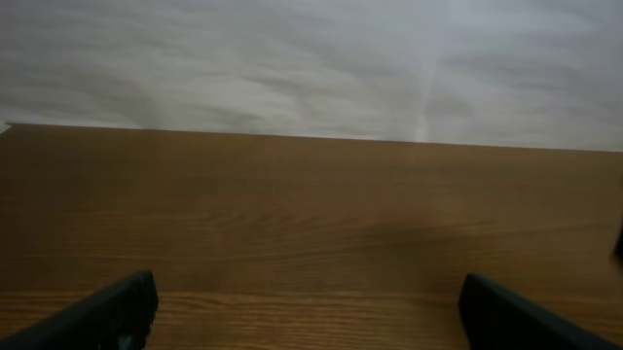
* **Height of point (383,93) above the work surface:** 0.097 m.
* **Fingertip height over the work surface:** 0.179 m.
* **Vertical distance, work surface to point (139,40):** 0.169 m.
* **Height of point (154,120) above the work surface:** 0.022 m.
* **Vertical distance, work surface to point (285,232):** 0.000 m.
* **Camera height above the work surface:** 0.259 m.
